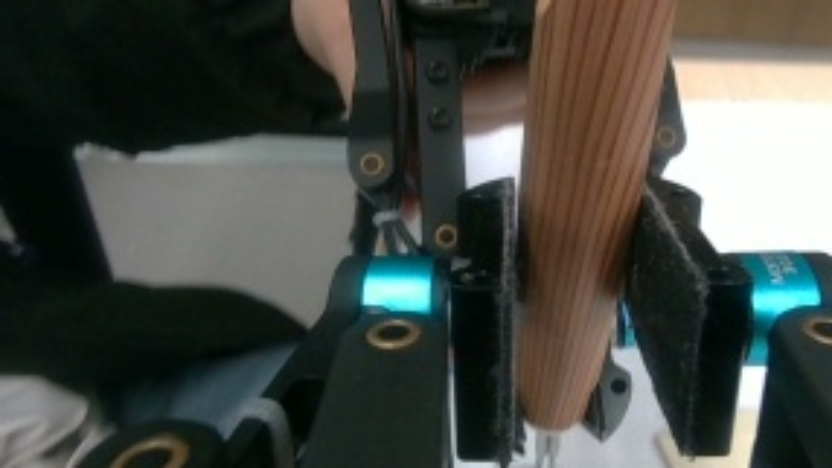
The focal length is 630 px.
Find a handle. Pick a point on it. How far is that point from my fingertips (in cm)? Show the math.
Where the fingertips would meet: at (557, 244), depth ≈ 11.2 cm
Handle: at (603, 36), depth ≈ 7.1 cm
Forward = object depth − fingertip depth = 7.1 − 11.2 = -4.1 cm
Right of the fingertips ≈ 0.2 cm
Down from the fingertips ≈ -2.6 cm
Distance = √(forward² + right² + down²) = √((-4.1)² + 0.2² + (-2.6)²) = 4.9 cm
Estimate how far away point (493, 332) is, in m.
0.07
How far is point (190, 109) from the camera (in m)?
0.28
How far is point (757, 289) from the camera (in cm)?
7.3
